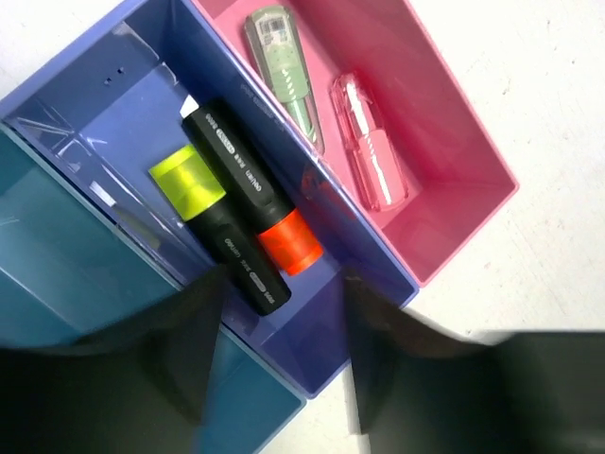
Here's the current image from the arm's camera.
Input: In the real world, how long is the yellow-capped highlighter seen at (189, 184)?
Output: 4.0 inches
Input: Would a 0.4 inches slot accommodate the yellow-capped highlighter seen at (189, 184) widthwise? (yes/no)
Output: no
Input: I want to know how far the pale teal marker seen at (282, 66) is from the pink tray seen at (444, 142).
Output: 3.9 inches
Input: How far back from the lens is the orange-capped highlighter seen at (284, 236)?
Output: 8.2 inches
Input: how far away is the light blue tray seen at (76, 274) from the orange-capped highlighter seen at (284, 236)
Output: 4.5 inches
